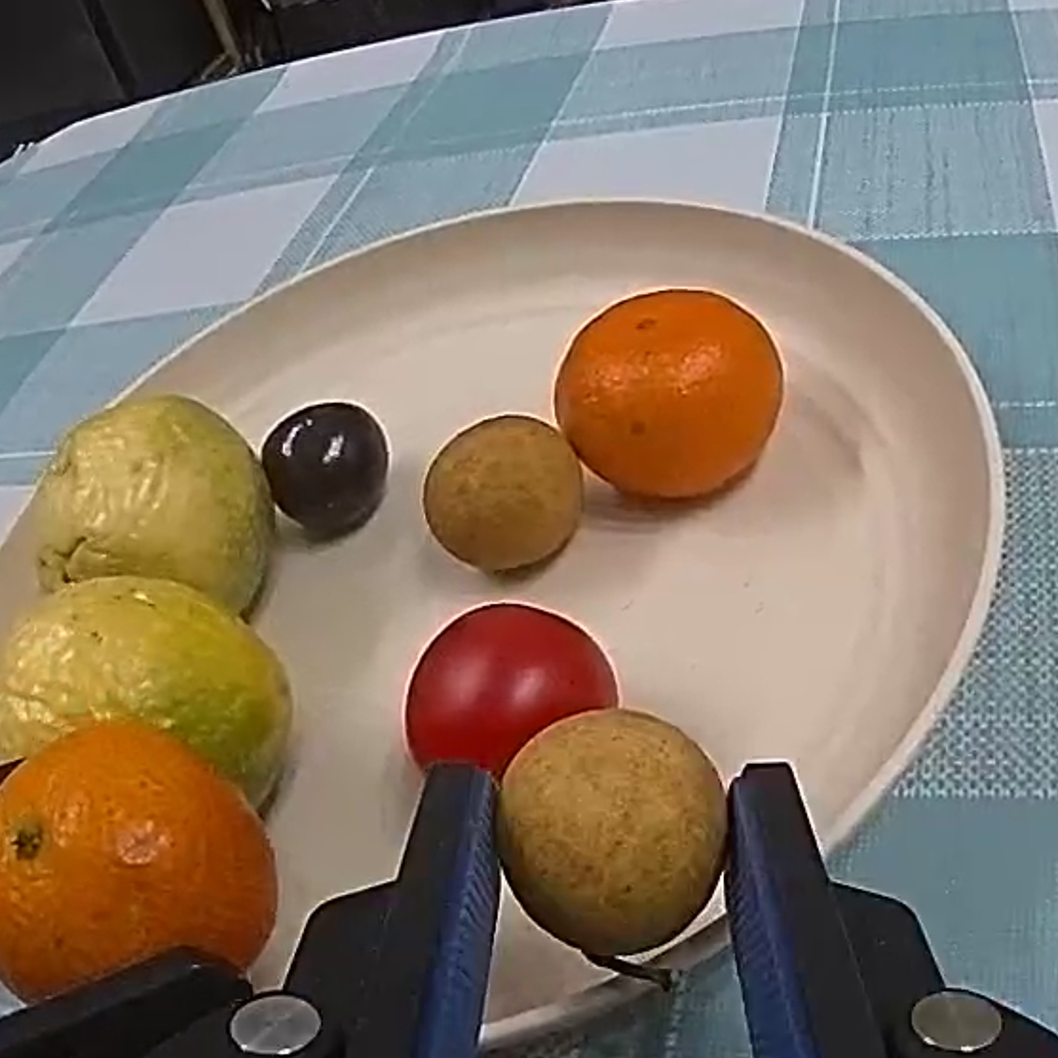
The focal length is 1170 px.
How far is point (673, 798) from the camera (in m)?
0.115
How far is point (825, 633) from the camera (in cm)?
18.5
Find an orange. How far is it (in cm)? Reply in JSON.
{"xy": [113, 848], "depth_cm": 12.9}
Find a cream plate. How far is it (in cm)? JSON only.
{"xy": [798, 616], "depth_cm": 18.9}
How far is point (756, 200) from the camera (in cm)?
29.3
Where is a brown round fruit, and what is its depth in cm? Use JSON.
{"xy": [504, 487], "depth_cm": 19.9}
